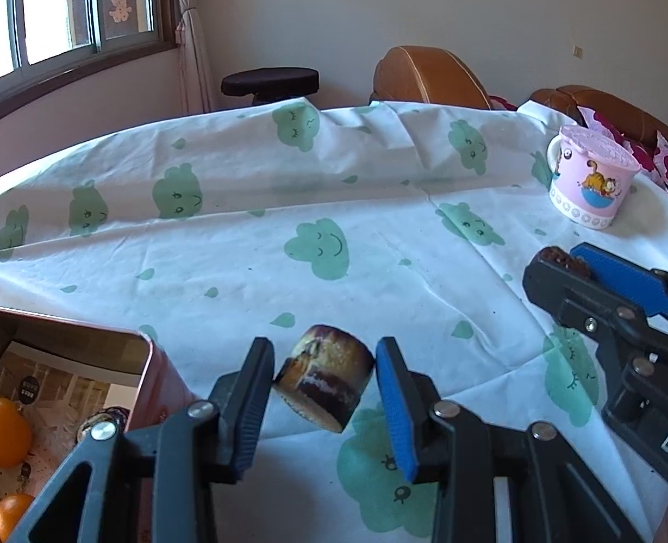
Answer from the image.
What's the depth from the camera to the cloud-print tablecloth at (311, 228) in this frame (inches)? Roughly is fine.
Approximately 10 in.

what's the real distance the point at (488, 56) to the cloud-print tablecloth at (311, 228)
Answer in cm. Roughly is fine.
I get 245 cm.

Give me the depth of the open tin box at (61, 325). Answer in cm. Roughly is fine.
Somewhere near 12 cm.

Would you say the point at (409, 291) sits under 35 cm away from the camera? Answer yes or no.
yes

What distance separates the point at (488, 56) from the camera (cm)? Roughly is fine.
Its depth is about 183 cm.

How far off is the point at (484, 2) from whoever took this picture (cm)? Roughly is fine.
I'd estimate 155 cm.

